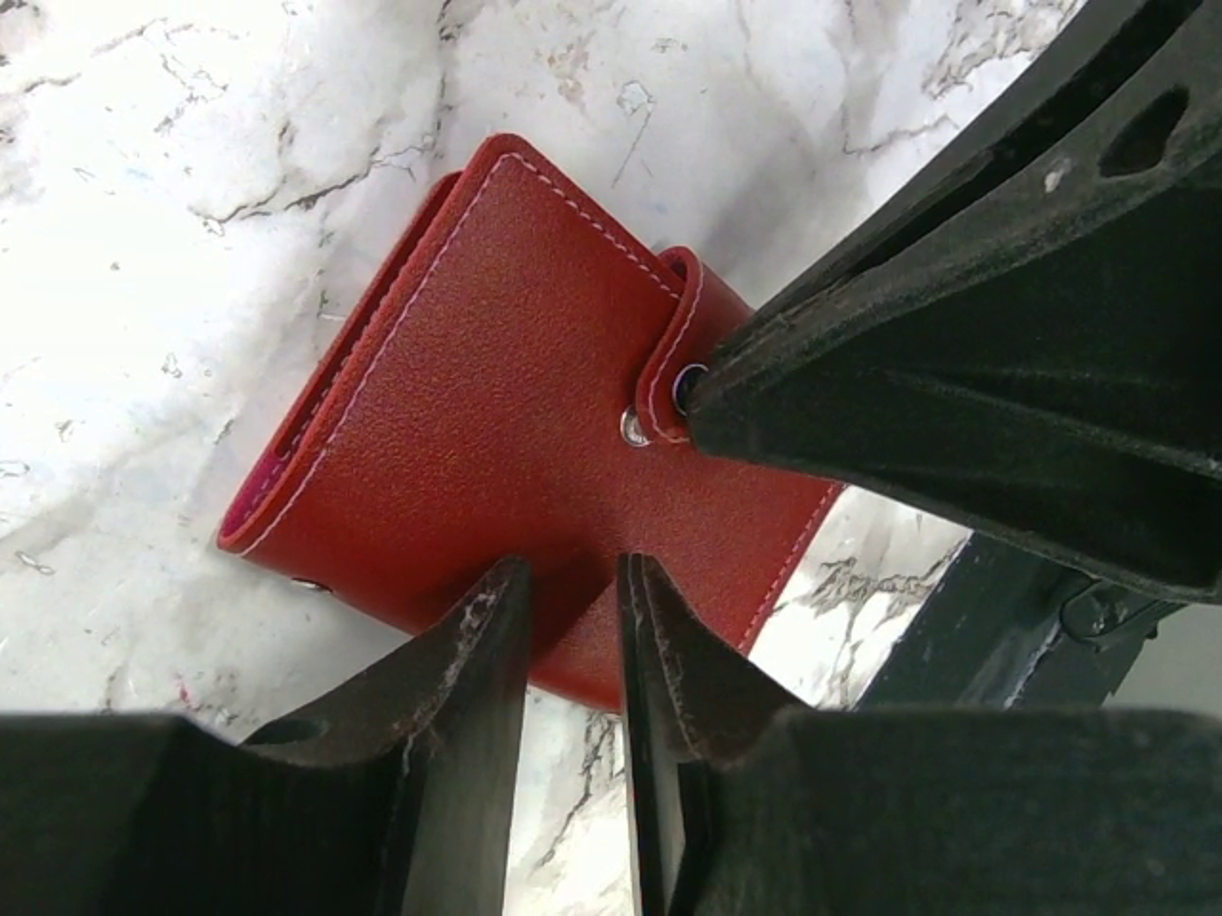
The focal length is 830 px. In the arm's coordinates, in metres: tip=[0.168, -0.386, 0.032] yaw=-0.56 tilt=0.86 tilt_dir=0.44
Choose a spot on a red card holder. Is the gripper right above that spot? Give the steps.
Red card holder: at (455, 457)
Where the gripper would land: (561, 565)
Gap right in the picture: about -0.020 m
Gap up in the picture: about 0.022 m
Picture right, in the arm's axes = (cos(yaw), sin(yaw)) = (cos(-0.56), sin(-0.56)) = (0.847, -0.531)
Picture up, in the arm's axes = (-sin(yaw), cos(yaw)) = (0.531, 0.847)
Move = gap right * picture right + gap up * picture up = -0.020 * (0.847, -0.531) + 0.022 * (0.531, 0.847) = (-0.005, 0.029) m
Target = tip + move = (0.168, -0.386) + (-0.005, 0.029) = (0.163, -0.357) m
Length of the move = sqrt((-0.005)^2 + 0.029^2) = 0.029 m
Lined up (within 0.02 m)? 0.029 >= 0.02, so no
